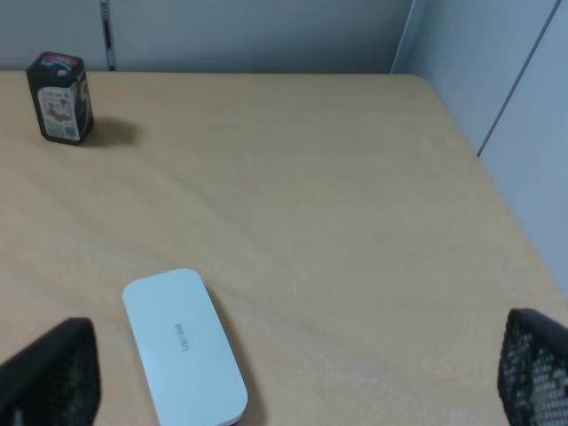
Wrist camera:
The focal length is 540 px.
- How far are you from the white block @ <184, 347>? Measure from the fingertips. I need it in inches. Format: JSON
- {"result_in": 10.7}
